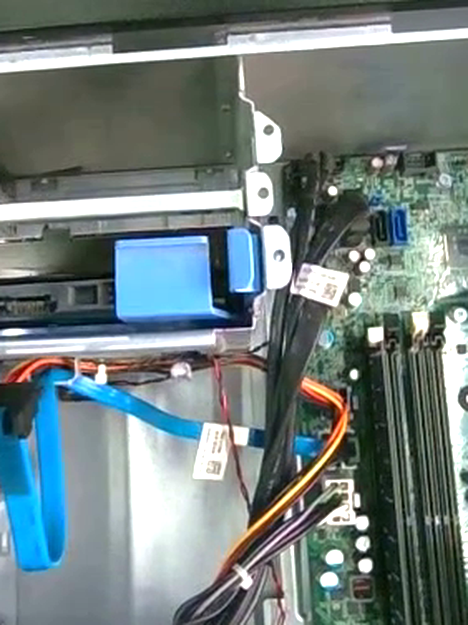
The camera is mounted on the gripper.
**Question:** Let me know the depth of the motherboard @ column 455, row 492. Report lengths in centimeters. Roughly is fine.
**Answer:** 30

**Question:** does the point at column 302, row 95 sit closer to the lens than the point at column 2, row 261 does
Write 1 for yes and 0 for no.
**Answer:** 0

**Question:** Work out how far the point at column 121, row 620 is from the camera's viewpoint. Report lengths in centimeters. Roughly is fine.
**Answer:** 32

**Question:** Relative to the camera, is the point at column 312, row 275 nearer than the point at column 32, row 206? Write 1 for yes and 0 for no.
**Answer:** 0

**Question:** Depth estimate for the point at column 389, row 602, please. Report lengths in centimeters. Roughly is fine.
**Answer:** 30

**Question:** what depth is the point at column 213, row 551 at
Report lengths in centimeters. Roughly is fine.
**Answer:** 32

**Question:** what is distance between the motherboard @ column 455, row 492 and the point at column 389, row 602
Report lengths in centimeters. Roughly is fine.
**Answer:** 6

